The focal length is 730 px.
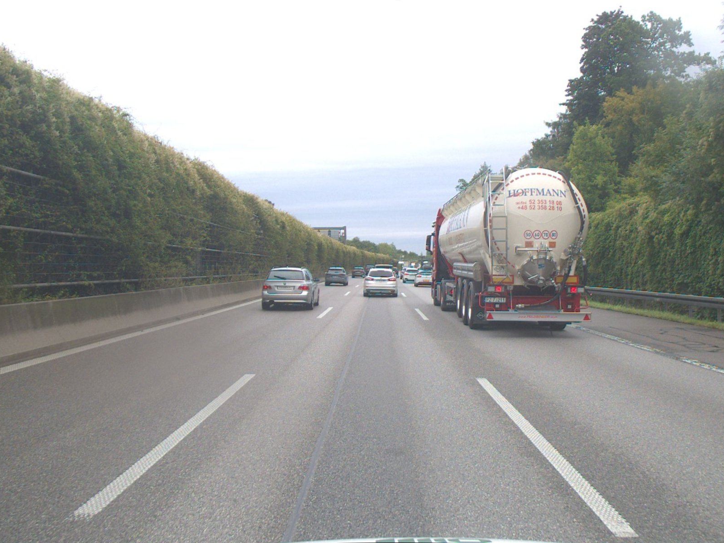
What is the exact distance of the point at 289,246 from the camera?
5002 cm

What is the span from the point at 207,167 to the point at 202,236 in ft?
9.26

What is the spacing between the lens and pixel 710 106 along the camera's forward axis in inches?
885

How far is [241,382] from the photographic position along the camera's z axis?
9692mm

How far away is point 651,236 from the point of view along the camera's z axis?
97.2 feet

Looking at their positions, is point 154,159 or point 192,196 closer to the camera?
point 154,159

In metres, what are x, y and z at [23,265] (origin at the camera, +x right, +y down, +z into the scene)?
(-6.11, -0.10, 13.50)

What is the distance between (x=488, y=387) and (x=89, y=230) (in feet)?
35.7

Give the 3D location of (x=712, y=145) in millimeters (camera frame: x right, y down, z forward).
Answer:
(11841, -4059, 24199)

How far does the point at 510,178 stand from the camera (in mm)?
15655

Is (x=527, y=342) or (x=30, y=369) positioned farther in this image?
(x=527, y=342)

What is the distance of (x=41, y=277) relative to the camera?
14627 millimetres

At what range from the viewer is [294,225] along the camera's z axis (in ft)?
178

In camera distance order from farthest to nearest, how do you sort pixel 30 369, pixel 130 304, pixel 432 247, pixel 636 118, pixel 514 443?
pixel 636 118
pixel 432 247
pixel 130 304
pixel 30 369
pixel 514 443

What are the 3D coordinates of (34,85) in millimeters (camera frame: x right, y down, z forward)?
(-6019, -3263, 13703)

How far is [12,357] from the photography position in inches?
455

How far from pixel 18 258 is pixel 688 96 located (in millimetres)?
26591

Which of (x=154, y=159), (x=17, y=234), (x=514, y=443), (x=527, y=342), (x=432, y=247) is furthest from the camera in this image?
(x=432, y=247)

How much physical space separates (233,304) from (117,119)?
37.3 ft

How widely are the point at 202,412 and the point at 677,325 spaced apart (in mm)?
15847

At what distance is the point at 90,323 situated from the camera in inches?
594

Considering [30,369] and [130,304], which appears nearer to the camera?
[30,369]

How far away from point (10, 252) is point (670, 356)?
11.8m
